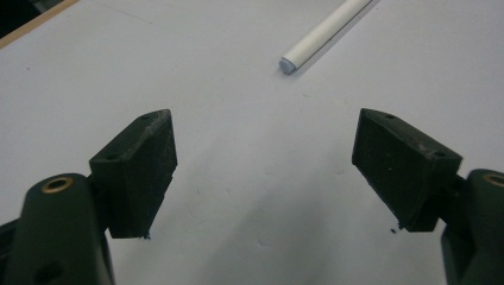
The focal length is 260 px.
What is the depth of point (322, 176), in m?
0.133
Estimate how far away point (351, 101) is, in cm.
15.5
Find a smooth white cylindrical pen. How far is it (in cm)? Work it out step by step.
Pixel: (321, 35)
Edges: (317, 25), (330, 39)
Size in pixels = sqrt((330 - 317)**2 + (39 - 25)**2) = 19 px
True size ~ 1.4 cm
Depth = focal length * true size / size in pixels = 260 * 1.4 / 19 = 19.2 cm
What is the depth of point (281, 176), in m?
0.138
